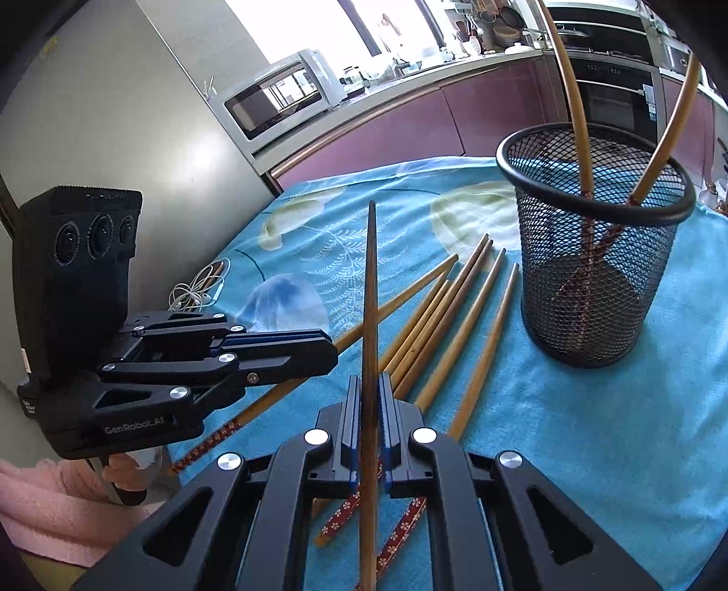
Query: Which sits further from the lens, point (149, 428) or point (225, 244)?
Result: Point (225, 244).
Query: distance from camera to point (347, 401)?
Result: About 10.0 centimeters.
Query: I want to know how far point (426, 458) is from the camera.
Result: About 7.2 centimeters.
Query: Is point (472, 301) less than 30 centimeters from the camera?
Result: Yes.
Query: Going by depth from the camera, is point (379, 74) the nearer one relative to point (398, 478)?
Result: No.
